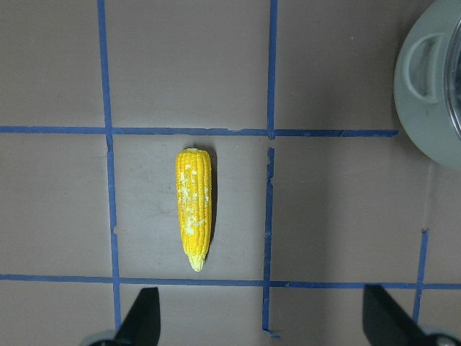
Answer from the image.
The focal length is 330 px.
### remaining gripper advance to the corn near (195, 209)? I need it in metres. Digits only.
0.313

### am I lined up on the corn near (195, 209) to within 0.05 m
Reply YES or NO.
NO.

